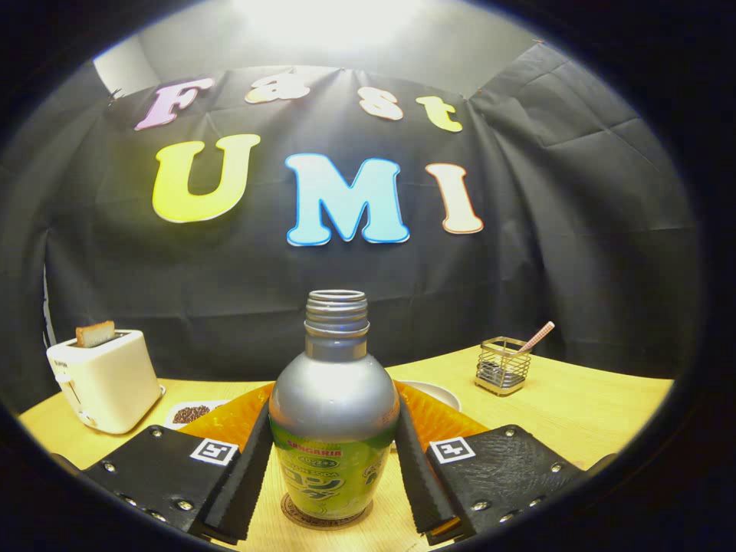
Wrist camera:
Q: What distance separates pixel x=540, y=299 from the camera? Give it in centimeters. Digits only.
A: 76.2
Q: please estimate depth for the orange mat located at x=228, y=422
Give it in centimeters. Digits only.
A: 8.0
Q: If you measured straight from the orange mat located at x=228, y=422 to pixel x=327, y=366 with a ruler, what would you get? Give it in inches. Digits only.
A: 2.2
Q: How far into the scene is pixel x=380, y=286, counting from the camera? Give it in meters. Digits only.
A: 0.619
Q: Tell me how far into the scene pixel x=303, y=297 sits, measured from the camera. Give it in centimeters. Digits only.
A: 55.5
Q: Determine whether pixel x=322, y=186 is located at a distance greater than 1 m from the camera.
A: Nope.
